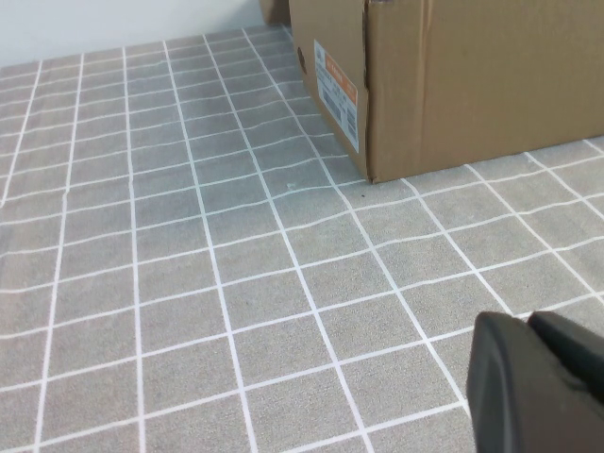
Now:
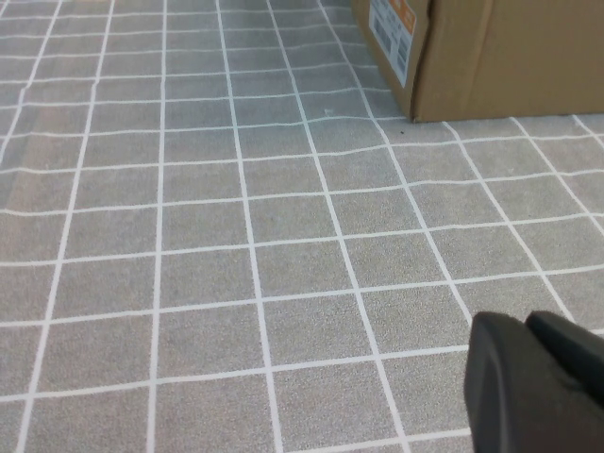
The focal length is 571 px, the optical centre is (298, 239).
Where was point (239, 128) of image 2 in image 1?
[207, 215]
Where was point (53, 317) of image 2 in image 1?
[42, 439]
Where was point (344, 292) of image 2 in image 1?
[324, 367]
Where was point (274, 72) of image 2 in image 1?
[236, 154]
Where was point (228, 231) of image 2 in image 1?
[206, 322]
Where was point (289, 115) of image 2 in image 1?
[254, 195]
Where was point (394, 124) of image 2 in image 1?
[354, 188]
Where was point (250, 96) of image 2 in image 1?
[215, 182]
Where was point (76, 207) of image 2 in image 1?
[56, 321]
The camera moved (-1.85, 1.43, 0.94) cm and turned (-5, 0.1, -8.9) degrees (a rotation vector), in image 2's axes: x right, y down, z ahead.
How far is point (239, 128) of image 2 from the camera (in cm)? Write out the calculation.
In image 1: (207, 215)
Lens distortion: small
Without the rotation = (207, 215) rotated by (5, -0.1, 8.9) degrees = (214, 151)
Shift in x = 214 - 239 = -25 px
Pixels from centre = 214 - 298 = -84 px
Depth = (focal length * move right - pixels from centre * move ahead) / shift = (571 * (-1.85) - (-84) * 0.94) / (-25) = (-1056.35 - (-78.96)) / (-25) = -977.39 / (-25) = 39.1 cm
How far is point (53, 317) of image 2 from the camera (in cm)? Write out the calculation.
In image 1: (42, 439)
Lens distortion: small
Without the rotation = (42, 439) rotated by (5, -0.1, 8.9) degrees = (23, 344)
Shift in x = 23 - 53 = -30 px
Pixels from centre = 23 - 298 = -275 px
Depth = (focal length * move right - pixels from centre * move ahead) / shift = (571 * (-1.85) - (-275) * 0.94) / (-30) = (-1056.35 - (-258.5)) / (-30) = -797.85 / (-30) = 26.6 cm
